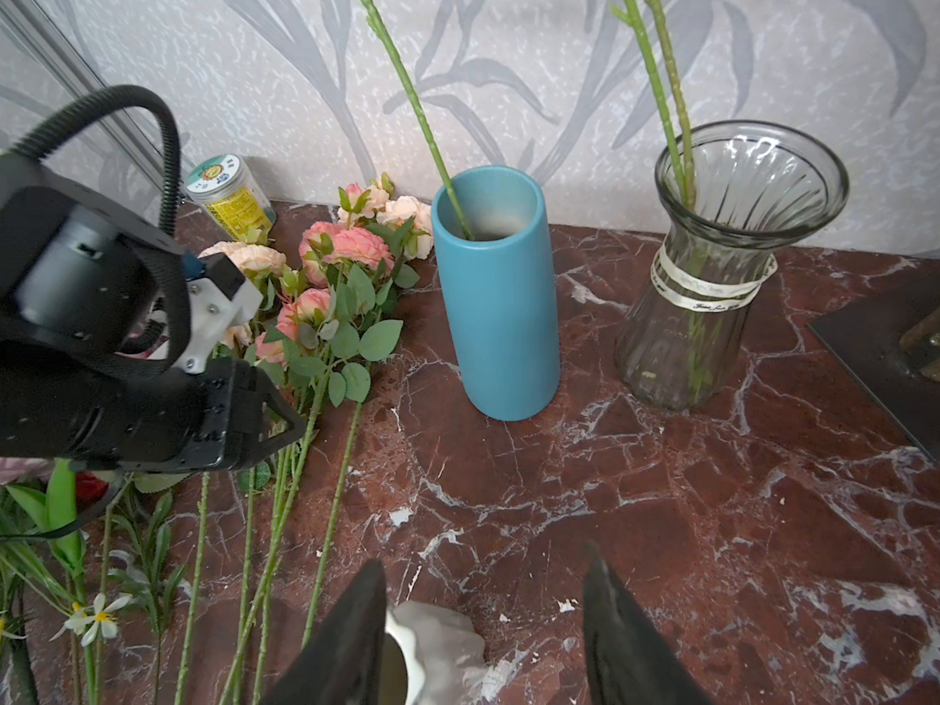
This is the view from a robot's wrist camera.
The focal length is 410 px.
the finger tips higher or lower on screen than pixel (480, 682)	higher
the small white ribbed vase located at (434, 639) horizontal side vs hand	left
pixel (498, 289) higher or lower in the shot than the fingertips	higher
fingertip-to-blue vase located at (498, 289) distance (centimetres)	18
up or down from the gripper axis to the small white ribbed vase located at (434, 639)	down
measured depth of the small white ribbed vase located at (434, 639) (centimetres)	20
